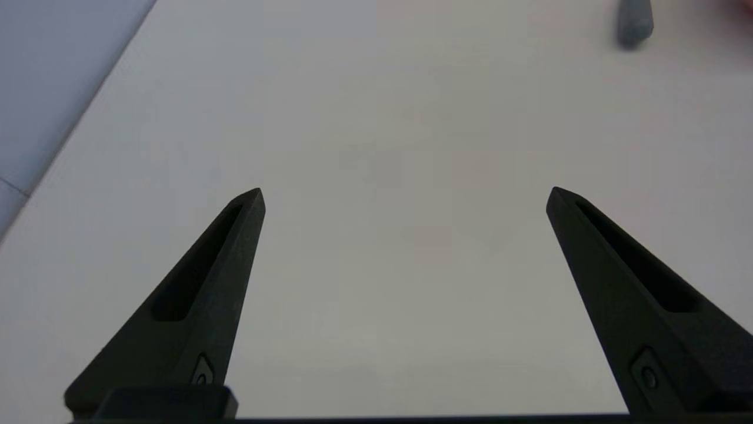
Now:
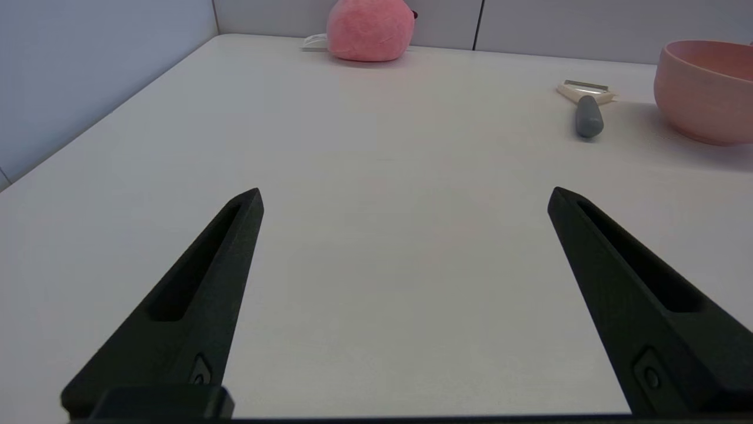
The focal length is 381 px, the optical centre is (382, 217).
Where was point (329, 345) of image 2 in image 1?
[353, 353]
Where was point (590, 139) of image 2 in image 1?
[636, 46]
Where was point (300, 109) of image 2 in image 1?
[292, 53]
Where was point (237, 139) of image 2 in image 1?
[231, 107]
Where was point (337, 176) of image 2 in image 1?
[342, 144]
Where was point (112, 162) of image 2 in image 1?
[112, 159]
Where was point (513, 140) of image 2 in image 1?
[540, 61]
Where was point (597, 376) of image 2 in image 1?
hidden
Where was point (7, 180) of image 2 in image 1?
[22, 194]
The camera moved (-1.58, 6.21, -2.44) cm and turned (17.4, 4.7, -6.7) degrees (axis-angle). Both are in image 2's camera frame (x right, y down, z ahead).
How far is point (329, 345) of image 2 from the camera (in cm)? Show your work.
Same point in image 1: (353, 353)
Lens distortion: small
Corrected for the turn = (353, 353) rotated by (-17.4, -4.7, 6.7) degrees = (287, 500)
Disparity in y = 500 − 345 = 155 px
Pixels from centre = 500 − 217 = 283 px
Depth = (focal length × move down − pixels from centre × move ahead) / disparity = (381 × 6.21 − 283 × (-2.44)) / 155 = (2366.01 − (-690.52)) / 155 = 3056.53 / 155 = 19.7 cm
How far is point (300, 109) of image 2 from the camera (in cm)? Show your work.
Same point in image 1: (292, 53)
Lens distortion: small
Corrected for the turn = (292, 53) rotated by (-17.4, -4.7, 6.7) degrees = (279, 165)
Disparity in y = 165 − 109 = 56 px
Pixels from centre = 165 − 217 = -52 px
Depth = (focal length × move down − pixels from centre × move ahead) / disparity = (381 × 6.21 − (-52) × (-2.44)) / 56 = (2366.01 − 126.88) / 56 = 2239.13 / 56 = 40.0 cm
